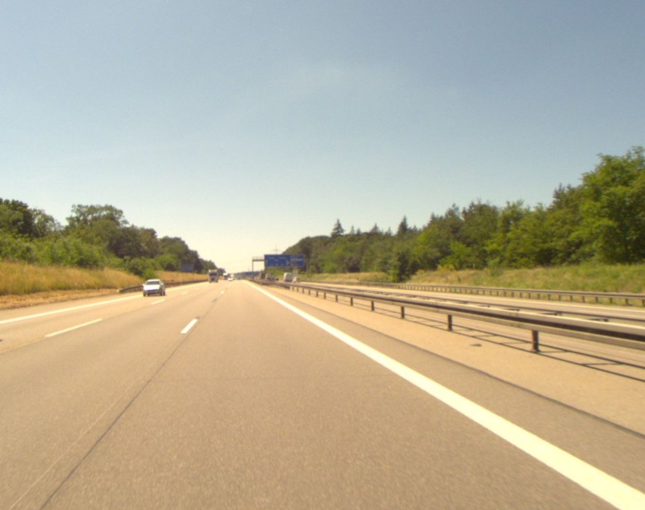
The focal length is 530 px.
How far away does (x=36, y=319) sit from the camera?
20668 millimetres

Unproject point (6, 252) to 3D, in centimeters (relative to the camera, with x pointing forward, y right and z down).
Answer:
(4372, -2895, -24)

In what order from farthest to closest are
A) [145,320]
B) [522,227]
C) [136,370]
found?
[522,227] → [145,320] → [136,370]

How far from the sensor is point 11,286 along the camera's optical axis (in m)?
32.1

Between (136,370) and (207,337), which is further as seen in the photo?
(207,337)

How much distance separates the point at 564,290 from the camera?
4190 cm

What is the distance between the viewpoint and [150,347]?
39.2ft

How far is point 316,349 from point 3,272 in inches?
1210

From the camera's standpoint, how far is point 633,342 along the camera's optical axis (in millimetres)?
7576

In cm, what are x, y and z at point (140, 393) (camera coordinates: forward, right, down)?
(718, -268, 199)

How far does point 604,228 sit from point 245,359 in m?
54.9

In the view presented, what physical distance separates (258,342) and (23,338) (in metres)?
7.07

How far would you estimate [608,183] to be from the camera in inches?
2192

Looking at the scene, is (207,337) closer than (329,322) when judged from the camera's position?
Yes

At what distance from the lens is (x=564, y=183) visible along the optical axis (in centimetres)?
8001

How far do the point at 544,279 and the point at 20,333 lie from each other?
45385 millimetres

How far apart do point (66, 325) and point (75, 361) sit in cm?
874

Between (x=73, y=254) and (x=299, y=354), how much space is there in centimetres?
5352

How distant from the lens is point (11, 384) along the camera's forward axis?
765 centimetres

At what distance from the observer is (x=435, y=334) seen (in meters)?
14.2

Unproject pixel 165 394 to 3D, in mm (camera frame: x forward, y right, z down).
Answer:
(7148, -2294, 1989)

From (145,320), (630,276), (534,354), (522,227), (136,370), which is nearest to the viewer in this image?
(136,370)

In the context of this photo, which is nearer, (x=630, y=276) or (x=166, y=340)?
(x=166, y=340)
